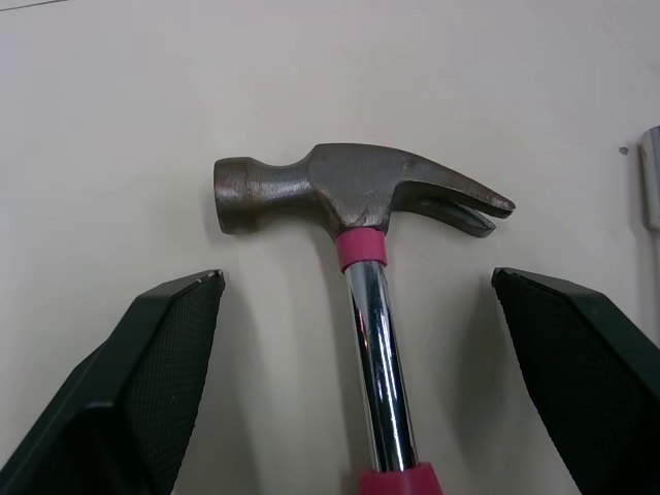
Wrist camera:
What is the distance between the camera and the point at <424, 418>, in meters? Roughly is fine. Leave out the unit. 0.09
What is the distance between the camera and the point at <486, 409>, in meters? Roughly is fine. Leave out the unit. 0.09
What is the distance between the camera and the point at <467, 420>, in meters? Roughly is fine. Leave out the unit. 0.09
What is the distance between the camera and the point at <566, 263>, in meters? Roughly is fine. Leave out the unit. 0.11
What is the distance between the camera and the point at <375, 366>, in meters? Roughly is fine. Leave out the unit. 0.09
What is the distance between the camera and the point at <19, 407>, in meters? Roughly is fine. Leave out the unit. 0.09
